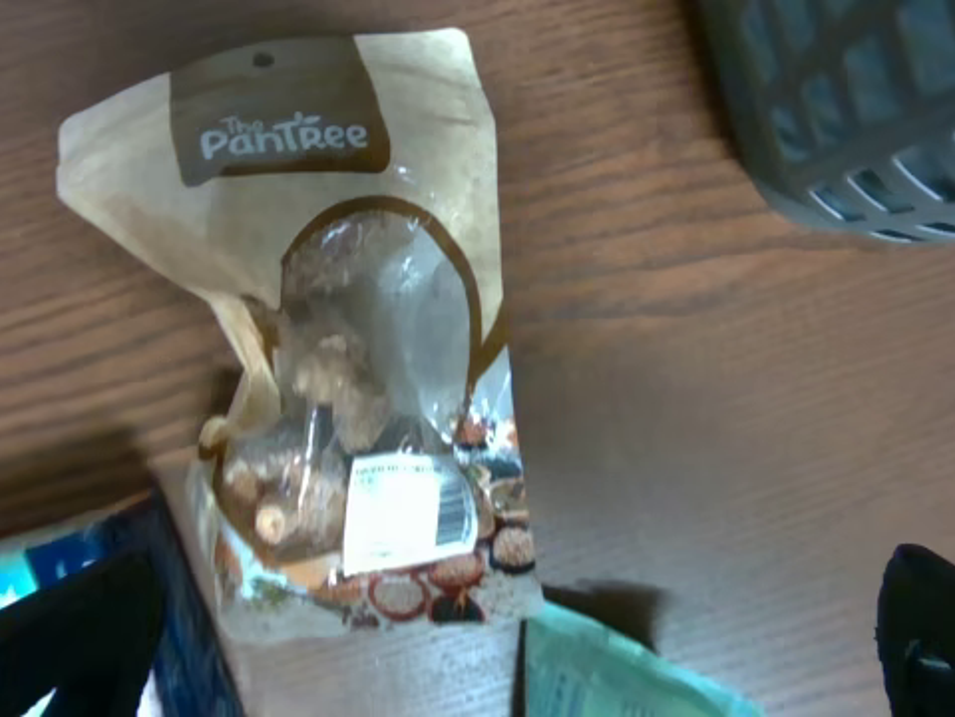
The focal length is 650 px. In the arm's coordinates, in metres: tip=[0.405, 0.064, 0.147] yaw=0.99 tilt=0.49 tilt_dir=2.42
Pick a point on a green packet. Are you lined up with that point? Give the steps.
Green packet: at (595, 676)
Spot straight below the gripper: (437, 467)
Error right in the image ≈ 0.057 m
Error up in the image ≈ -0.075 m
Image right, in the arm's axes = (cos(yaw), sin(yaw)) = (cos(0.99), sin(0.99)) = (0.549, 0.836)
Image up, in the arm's axes = (-sin(yaw), cos(yaw)) = (-0.836, 0.549)
Move = error right × image right + error up × image up = 0.057 × (0.549, 0.836) + (-0.075) × (-0.836, 0.549) = (0.094, 0.006) m
New position = tip + move = (0.405, 0.064) + (0.094, 0.006) = (0.499, 0.070) m
Length of the move = √(0.094² + 0.006²) = 0.094 m
Lined up (within 0.02 m)? 0.094 ≥ 0.02, so no
